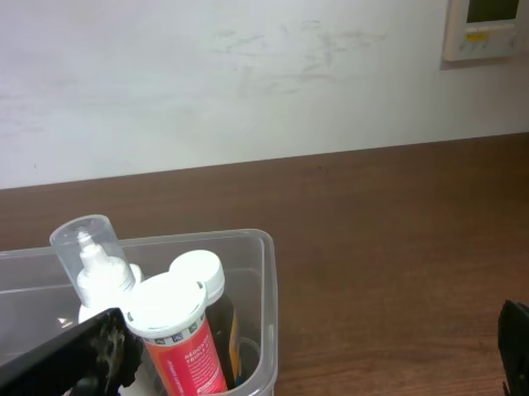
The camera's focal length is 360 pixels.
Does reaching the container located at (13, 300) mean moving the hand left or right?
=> That's left.
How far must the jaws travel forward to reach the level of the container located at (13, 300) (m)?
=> Still 0.140 m.
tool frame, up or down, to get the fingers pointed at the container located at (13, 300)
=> The gripper should go down.
